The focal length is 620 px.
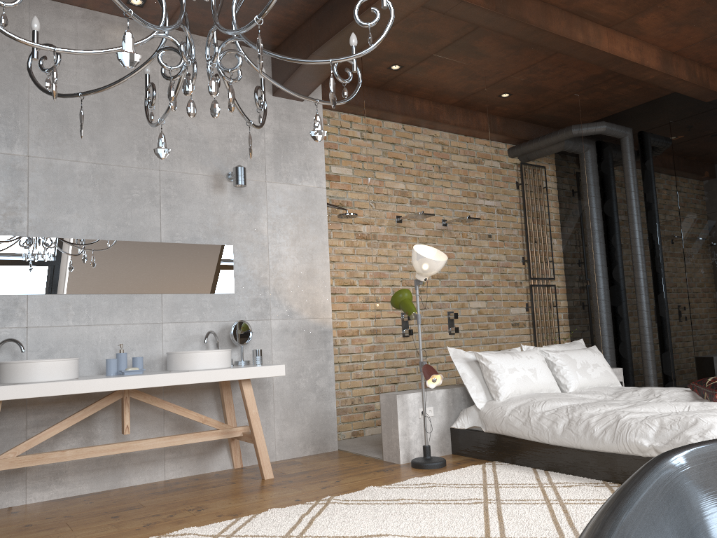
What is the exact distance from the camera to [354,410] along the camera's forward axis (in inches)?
229

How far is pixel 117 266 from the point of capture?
4.35 m

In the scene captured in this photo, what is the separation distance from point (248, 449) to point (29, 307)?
1862 millimetres

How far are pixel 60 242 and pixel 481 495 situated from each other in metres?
3.13

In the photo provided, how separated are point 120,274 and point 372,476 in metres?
2.23

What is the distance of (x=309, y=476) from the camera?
14.0ft

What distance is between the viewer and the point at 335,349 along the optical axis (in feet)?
18.9

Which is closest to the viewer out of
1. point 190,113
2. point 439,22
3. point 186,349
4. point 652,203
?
point 190,113

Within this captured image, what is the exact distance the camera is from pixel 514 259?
18.8 ft

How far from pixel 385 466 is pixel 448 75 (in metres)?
3.38

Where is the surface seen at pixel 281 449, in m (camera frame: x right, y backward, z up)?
(-0.60, -4.90, -1.42)

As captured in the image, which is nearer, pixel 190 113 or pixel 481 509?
pixel 190 113

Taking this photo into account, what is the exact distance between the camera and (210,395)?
4.62 m

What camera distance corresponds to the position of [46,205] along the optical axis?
4143 mm

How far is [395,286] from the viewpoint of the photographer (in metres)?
4.92

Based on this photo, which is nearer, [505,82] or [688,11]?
[688,11]

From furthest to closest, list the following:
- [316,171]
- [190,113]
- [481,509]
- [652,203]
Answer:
[652,203], [316,171], [481,509], [190,113]

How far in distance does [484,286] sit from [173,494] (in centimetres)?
304

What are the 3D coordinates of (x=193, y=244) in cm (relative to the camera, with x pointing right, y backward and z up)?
(-124, -467, 18)

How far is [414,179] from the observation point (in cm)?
516

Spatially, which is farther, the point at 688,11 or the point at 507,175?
the point at 507,175

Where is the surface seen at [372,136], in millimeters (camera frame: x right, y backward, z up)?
(115, -4970, 1056)

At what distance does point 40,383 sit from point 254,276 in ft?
6.00
